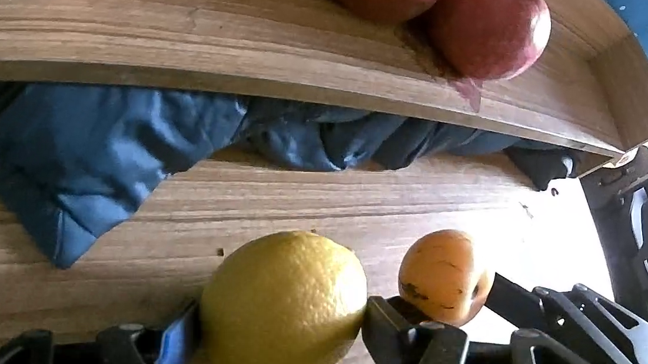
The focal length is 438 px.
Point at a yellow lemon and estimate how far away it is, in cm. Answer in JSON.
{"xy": [284, 312], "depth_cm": 12.1}
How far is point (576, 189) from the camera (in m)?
0.375
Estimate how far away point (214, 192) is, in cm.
19.5
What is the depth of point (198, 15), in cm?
14.2
